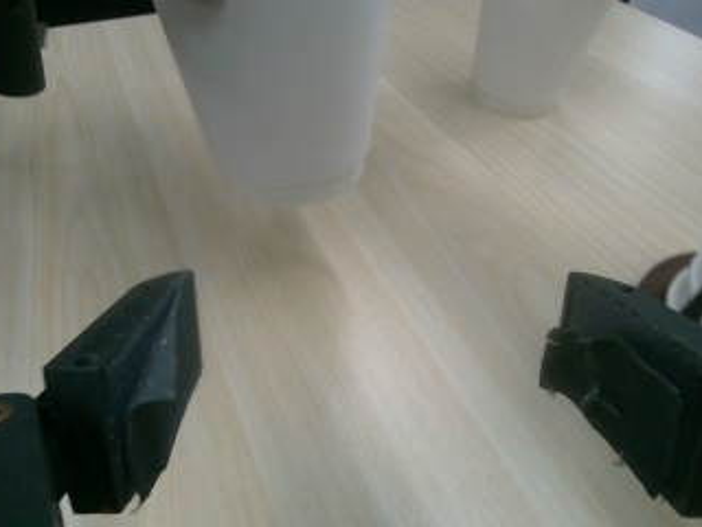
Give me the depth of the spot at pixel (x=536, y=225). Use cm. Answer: 25.8
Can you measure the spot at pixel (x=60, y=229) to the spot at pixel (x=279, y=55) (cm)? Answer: 15.6
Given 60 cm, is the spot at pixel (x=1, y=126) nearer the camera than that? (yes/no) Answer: Yes
